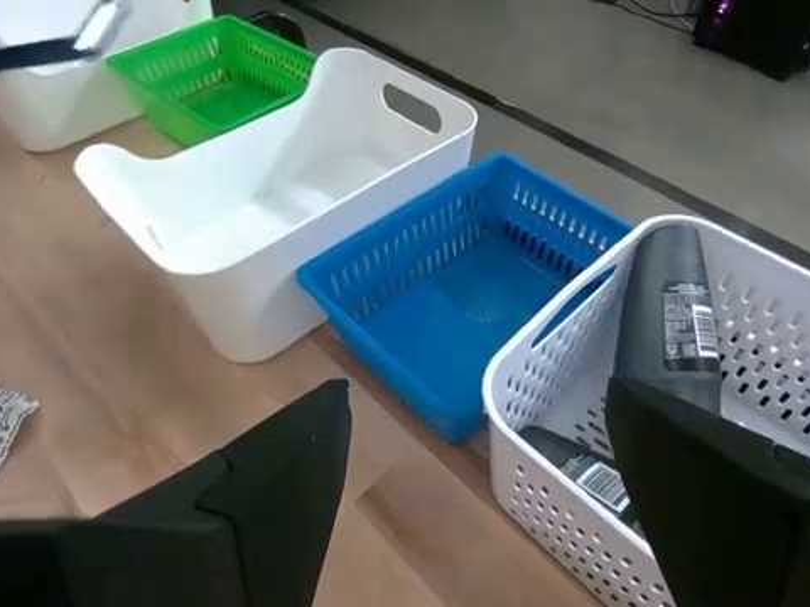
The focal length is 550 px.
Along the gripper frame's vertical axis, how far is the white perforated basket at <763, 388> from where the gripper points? 7.6 centimeters down.
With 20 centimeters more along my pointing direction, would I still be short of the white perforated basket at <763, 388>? No.
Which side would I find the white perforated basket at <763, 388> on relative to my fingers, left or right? Right.
